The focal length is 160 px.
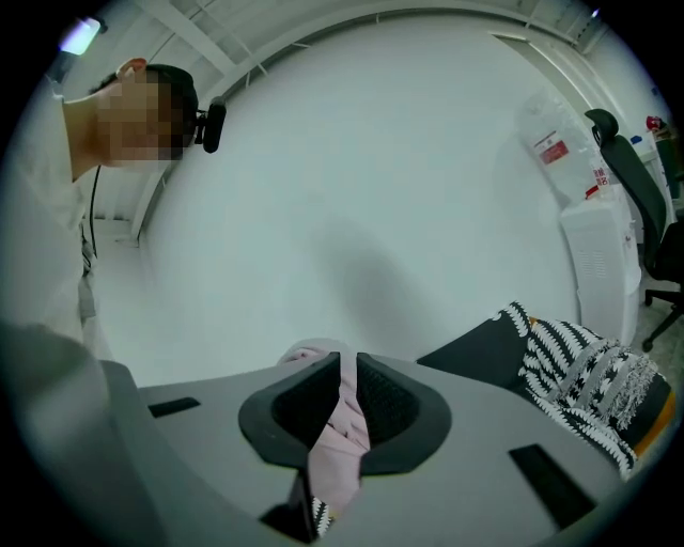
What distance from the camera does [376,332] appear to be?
0.636 meters

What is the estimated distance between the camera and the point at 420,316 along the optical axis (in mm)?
593

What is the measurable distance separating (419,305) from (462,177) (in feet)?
1.823

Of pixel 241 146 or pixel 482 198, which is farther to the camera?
pixel 241 146

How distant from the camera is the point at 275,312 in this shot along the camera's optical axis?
735 mm

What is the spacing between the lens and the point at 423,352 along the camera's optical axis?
59.3 cm

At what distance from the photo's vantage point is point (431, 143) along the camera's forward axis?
1.774 feet

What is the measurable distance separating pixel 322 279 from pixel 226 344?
786mm

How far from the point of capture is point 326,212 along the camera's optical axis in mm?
666

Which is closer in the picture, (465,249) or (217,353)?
(465,249)

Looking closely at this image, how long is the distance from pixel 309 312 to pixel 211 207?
937mm

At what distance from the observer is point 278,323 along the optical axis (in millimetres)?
733

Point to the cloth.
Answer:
(342, 438)

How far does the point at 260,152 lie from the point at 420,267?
1038 mm

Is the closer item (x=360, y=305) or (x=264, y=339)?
(x=360, y=305)

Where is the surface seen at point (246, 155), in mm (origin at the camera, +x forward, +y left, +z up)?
(764, 591, 709)

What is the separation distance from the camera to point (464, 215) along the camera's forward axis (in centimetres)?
53.1

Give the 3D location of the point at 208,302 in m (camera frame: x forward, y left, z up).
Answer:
(0.854, 0.869, -0.197)
